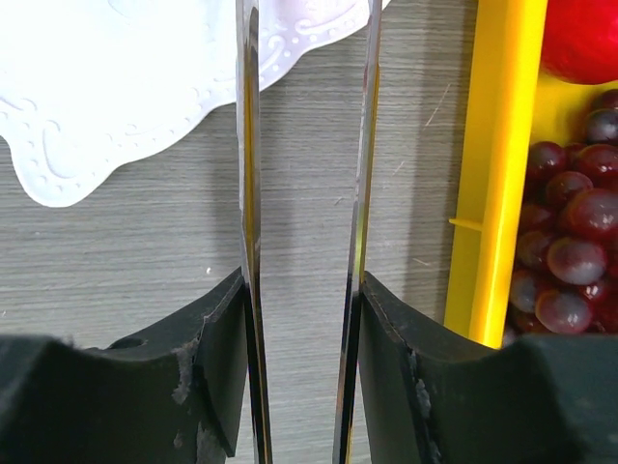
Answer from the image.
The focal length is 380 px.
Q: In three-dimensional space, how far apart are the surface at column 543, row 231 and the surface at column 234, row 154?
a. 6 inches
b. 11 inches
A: a
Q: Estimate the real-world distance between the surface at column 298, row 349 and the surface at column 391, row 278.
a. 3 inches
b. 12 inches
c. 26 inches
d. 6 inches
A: a
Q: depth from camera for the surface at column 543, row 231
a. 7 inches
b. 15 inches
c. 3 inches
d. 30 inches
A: a
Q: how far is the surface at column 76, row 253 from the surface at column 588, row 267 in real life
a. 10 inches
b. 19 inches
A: a
